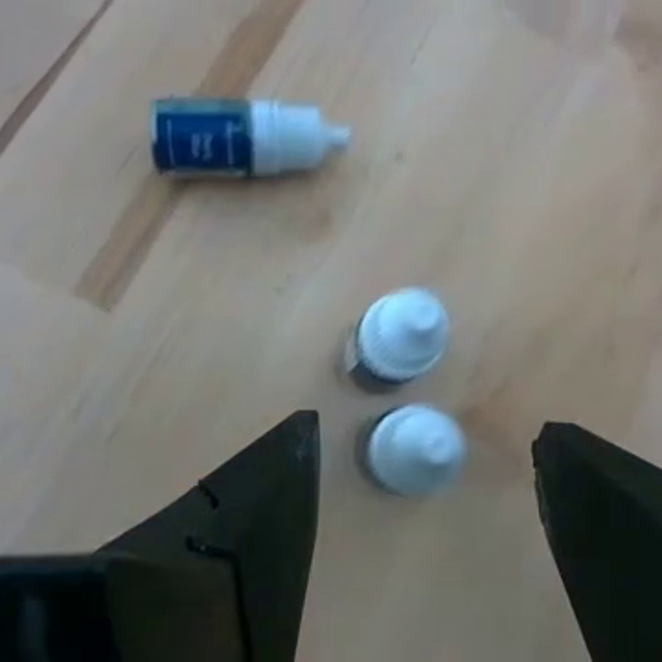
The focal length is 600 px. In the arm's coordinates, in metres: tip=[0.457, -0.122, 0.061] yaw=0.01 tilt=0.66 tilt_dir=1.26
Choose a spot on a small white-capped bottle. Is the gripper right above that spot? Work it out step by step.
Small white-capped bottle: at (217, 136)
Going straight down, the gripper lands at: (435, 440)
Error right in the image: about -0.044 m
Error up in the image: about 0.071 m
Image right, in the arm's axes = (cos(yaw), sin(yaw)) = (cos(0.01), sin(0.01)) = (1.000, 0.010)
Image up, in the arm's axes = (-sin(yaw), cos(yaw)) = (-0.010, 1.000)
Move = error right * image right + error up * image up = -0.044 * (1.000, 0.010) + 0.071 * (-0.010, 1.000) = (-0.045, 0.071) m
Target = tip + move = (0.457, -0.122) + (-0.045, 0.071) = (0.412, -0.051) m
Length of the move = sqrt((-0.045)^2 + 0.071^2) = 0.084 m
Lined up (within 0.02 m)? 0.084 >= 0.02, so no
